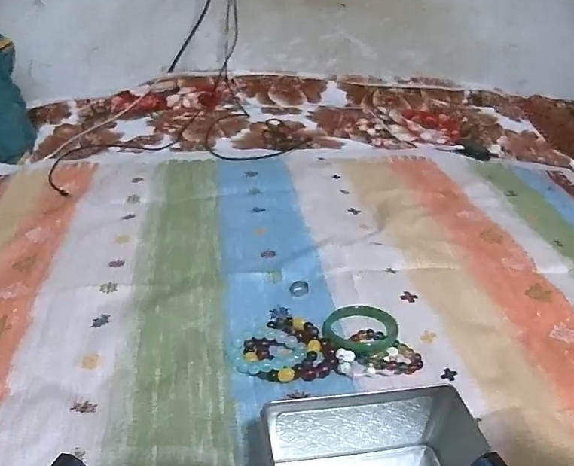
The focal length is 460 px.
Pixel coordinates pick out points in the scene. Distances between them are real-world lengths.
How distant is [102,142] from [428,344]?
2.534ft

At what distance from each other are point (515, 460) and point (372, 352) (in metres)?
0.169

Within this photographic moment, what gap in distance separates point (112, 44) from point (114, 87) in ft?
0.381

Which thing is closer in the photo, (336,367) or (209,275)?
(336,367)

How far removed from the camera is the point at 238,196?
28.01 inches

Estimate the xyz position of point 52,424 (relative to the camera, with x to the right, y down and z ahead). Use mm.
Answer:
(-197, 150, 324)

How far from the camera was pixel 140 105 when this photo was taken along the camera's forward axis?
3.411 ft

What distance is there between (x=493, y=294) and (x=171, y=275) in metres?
0.384

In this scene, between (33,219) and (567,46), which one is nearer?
(33,219)

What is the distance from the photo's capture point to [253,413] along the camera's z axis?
0.356 m

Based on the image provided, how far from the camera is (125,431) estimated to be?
0.323 metres

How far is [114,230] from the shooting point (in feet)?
2.017

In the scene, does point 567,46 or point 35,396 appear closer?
point 35,396

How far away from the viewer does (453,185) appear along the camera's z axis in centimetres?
80.4

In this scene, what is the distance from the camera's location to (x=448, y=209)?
714mm

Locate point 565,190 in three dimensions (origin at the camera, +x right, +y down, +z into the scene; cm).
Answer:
(60.1, -12.2, 88.1)

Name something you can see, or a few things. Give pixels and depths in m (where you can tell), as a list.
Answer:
- small ring (298, 287)
- striped cloth (7, 361): 0.387 m
- green bangle (359, 327)

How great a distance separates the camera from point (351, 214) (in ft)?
2.225
